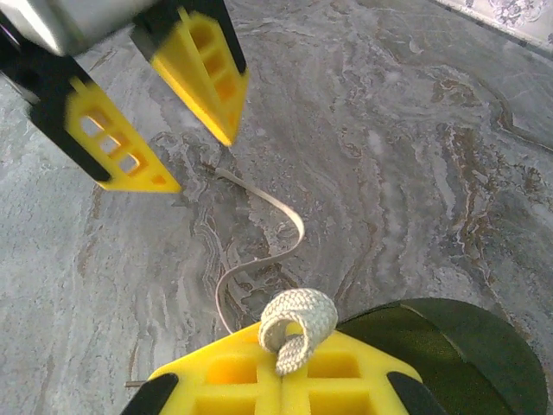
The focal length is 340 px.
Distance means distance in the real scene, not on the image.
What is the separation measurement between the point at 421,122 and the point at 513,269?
6.49 inches

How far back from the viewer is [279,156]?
0.325 m

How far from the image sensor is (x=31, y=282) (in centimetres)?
26.3

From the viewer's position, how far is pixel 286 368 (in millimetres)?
63

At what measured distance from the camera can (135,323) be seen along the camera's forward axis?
240 mm

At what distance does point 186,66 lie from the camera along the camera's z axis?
0.151 meters

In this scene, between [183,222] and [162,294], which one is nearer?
[162,294]

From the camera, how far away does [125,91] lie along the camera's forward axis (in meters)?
0.401

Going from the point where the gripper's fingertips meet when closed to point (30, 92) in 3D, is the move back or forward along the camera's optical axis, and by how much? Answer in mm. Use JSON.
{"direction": "forward", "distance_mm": 21}

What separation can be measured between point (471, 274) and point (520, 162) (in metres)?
0.133

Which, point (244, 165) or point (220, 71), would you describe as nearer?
point (220, 71)

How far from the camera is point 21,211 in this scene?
0.305 metres

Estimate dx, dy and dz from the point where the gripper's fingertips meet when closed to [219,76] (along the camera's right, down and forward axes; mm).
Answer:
(-28, -97, 64)

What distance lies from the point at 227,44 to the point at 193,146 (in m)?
0.199

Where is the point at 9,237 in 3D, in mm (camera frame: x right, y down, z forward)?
(-233, 25, 289)

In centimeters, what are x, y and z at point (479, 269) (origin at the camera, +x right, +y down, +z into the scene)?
(15.0, 4.6, 24.9)

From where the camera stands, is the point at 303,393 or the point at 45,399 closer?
the point at 303,393

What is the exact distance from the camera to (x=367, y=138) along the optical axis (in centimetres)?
33.3

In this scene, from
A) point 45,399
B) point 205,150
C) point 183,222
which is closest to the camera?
point 45,399

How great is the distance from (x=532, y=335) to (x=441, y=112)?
22.3cm

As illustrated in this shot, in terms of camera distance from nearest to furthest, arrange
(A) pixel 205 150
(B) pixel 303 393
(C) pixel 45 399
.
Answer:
(B) pixel 303 393
(C) pixel 45 399
(A) pixel 205 150

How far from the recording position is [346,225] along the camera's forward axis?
277 millimetres

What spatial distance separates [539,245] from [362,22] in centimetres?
36.1

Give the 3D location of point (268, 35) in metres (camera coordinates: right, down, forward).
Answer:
(-0.013, -0.235, 0.455)

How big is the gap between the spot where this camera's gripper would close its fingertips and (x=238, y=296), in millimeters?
160

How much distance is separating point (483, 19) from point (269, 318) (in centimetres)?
54.1

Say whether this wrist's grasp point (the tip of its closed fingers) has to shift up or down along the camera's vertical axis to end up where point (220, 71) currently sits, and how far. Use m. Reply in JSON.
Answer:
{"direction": "up", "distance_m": 0.099}
